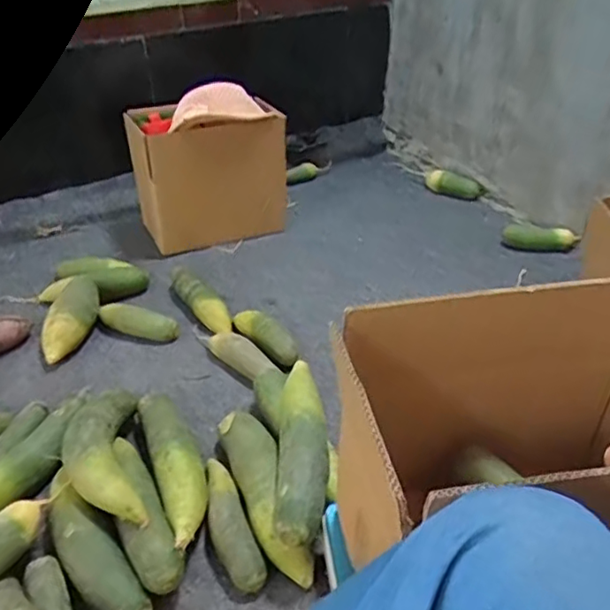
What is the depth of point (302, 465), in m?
0.753
